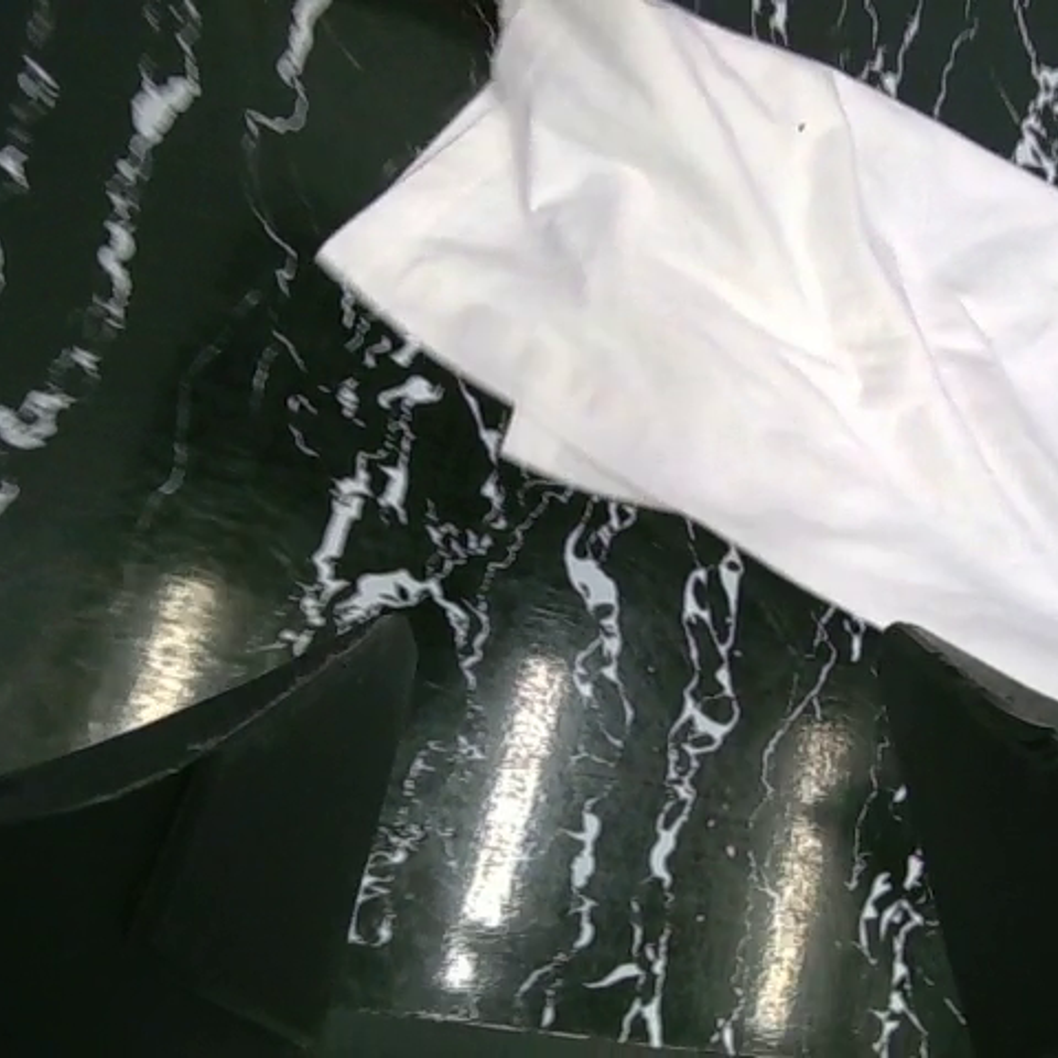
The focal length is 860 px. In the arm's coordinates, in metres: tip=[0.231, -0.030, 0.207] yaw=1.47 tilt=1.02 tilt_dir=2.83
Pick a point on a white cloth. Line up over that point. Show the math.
White cloth: pixel (768, 309)
Where the gripper would land: (478, 640)
Gap right in the image ≈ 0.113 m
Gap up in the image ≈ 0.142 m
Image right, in the arm's axes = (cos(yaw), sin(yaw)) = (cos(1.47), sin(1.47)) = (0.101, 0.995)
Image up, in the arm's axes = (-sin(yaw), cos(yaw)) = (-0.995, 0.101)
Move = gap right · image right + gap up · image up = 0.113 · (0.101, 0.995) + 0.142 · (-0.995, 0.101) = (-0.130, 0.127) m
New position = tip + move = (0.231, -0.030) + (-0.130, 0.127) = (0.101, 0.097) m
Distance to move = √((-0.130)² + 0.127²) = 0.182 m
Already lined up (within 0.02 m)? 0.182 ≥ 0.02, so no
